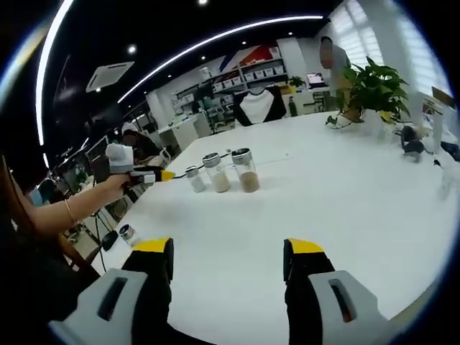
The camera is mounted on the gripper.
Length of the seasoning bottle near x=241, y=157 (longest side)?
13 centimeters
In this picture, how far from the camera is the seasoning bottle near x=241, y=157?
40 centimeters
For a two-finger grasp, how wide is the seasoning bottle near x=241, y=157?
5 centimeters
